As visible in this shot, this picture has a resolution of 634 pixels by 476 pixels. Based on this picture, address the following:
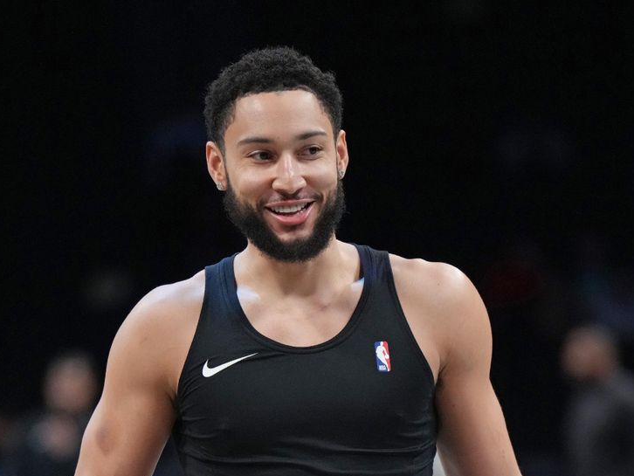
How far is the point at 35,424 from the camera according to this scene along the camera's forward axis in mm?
13937

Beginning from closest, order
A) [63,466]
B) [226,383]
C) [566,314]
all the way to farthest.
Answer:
1. [226,383]
2. [63,466]
3. [566,314]

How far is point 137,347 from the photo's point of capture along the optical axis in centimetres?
581

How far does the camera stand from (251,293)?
19.8 ft

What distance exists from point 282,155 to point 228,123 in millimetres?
259

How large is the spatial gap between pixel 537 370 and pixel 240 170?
1011 cm

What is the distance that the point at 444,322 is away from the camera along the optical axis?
588 centimetres

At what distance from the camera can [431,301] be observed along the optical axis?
5.92 metres

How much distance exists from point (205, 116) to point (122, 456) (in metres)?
1.01

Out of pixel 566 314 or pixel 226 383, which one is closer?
pixel 226 383

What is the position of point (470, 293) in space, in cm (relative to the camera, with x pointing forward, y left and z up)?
(601, -38, -14)

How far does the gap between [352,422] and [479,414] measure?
479mm

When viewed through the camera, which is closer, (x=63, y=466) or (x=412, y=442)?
(x=412, y=442)

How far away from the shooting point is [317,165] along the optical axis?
5.80 meters

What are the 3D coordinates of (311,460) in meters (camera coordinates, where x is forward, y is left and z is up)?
(5.58, 0.01, -0.51)

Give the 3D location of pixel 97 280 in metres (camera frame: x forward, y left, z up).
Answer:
(16.60, 1.50, -0.29)

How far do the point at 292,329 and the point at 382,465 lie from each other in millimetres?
417

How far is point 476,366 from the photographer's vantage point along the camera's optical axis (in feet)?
19.6

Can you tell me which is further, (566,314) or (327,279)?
(566,314)

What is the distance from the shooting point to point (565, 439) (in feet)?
50.0

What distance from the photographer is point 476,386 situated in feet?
19.6

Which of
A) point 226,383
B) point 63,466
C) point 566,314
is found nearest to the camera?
point 226,383

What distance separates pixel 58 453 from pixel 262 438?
8.07 meters
